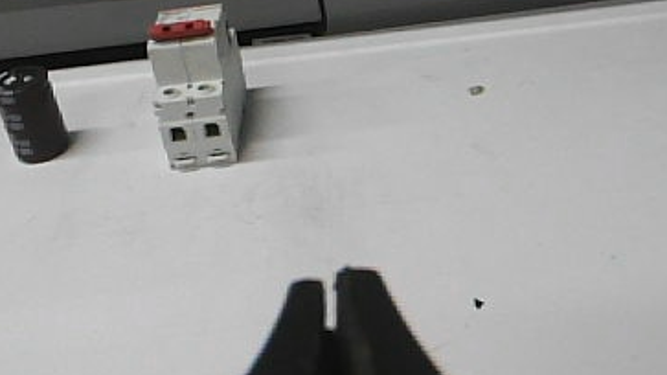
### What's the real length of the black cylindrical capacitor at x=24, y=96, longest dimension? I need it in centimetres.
Around 5.3 cm

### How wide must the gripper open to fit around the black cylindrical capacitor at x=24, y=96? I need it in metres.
Around 0.028 m

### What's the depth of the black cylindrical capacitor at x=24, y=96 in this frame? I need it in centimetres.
Around 47.8 cm

